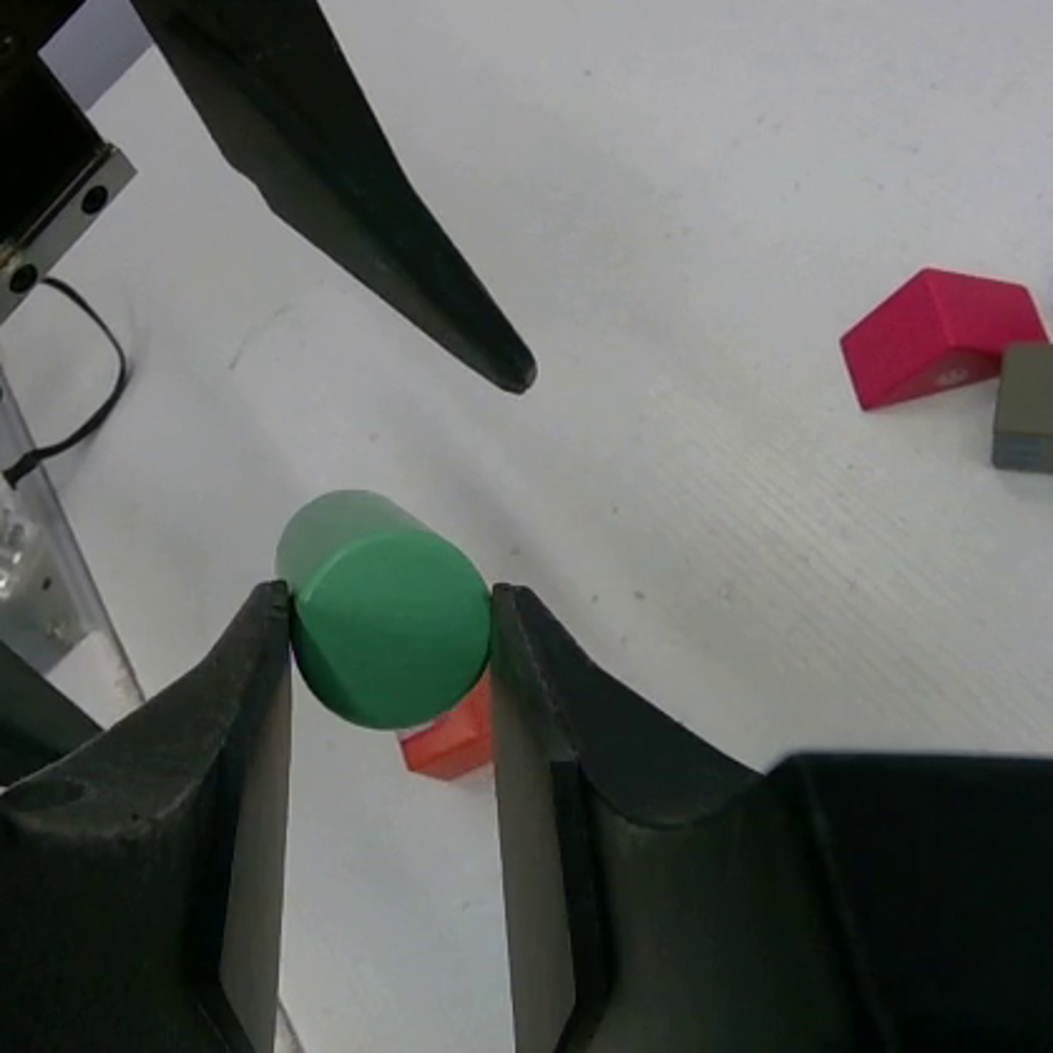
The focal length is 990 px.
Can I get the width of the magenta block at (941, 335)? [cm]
3.7 centimeters
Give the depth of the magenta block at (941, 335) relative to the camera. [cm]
29.4 centimeters
